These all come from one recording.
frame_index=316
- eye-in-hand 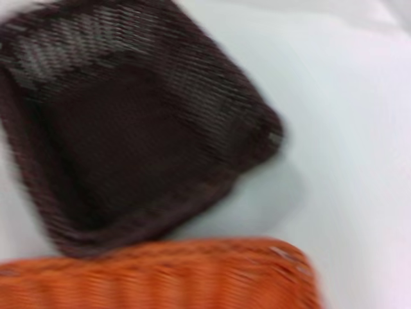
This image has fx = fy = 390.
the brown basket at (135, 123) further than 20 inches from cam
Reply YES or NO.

NO.

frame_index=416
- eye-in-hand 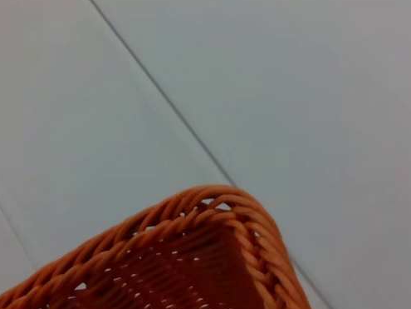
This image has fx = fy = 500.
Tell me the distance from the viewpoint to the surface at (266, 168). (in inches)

18.9 inches.

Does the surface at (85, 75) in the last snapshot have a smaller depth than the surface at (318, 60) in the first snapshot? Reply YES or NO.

NO.

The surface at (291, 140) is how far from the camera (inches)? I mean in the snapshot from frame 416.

18.6 inches.

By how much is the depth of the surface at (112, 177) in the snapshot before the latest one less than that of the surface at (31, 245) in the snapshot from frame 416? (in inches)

7.1 inches.

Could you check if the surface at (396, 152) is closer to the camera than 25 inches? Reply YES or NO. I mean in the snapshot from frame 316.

YES.

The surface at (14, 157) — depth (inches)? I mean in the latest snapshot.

23.7 inches.

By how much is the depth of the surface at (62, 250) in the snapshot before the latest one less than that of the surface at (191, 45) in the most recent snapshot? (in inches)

10.3 inches.

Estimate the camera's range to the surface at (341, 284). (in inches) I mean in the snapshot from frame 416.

17.7 inches.

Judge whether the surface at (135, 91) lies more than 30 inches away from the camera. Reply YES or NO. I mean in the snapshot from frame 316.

NO.

